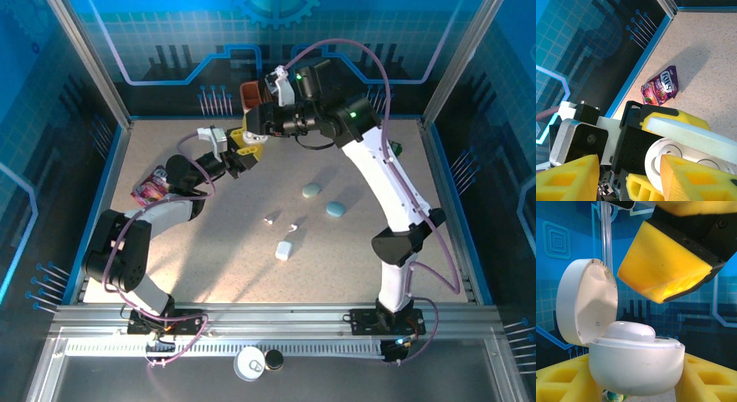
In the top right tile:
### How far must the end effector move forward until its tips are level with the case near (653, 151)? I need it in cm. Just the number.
2.6

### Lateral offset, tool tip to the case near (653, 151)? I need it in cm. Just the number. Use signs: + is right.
+1.9

